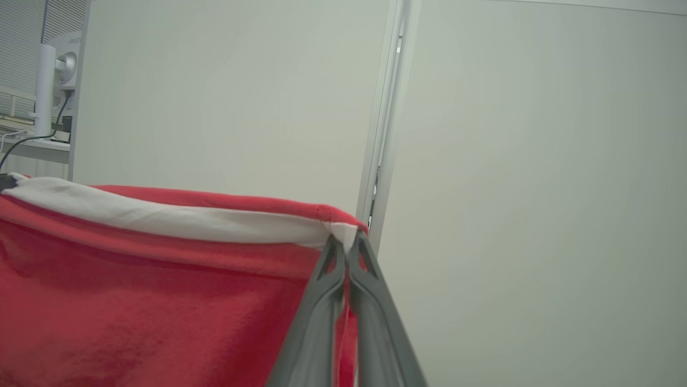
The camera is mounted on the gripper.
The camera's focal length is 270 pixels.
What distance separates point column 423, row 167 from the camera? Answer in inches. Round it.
26
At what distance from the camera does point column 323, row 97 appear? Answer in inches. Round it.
27
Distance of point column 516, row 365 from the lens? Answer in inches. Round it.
24
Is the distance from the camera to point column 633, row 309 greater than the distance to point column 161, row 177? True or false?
False
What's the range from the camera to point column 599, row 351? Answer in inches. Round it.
23
